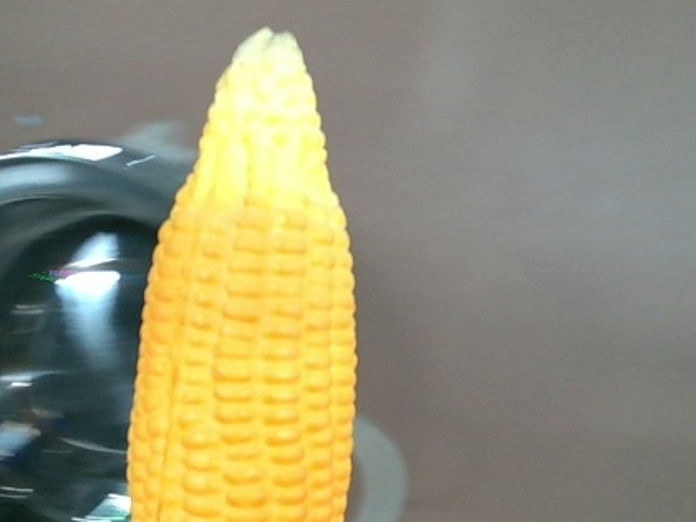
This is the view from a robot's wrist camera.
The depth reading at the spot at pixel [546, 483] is 40.8 cm.
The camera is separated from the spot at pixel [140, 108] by 38.7 cm.
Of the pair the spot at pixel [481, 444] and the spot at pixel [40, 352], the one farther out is the spot at pixel [481, 444].
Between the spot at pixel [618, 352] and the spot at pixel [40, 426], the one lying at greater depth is the spot at pixel [618, 352].
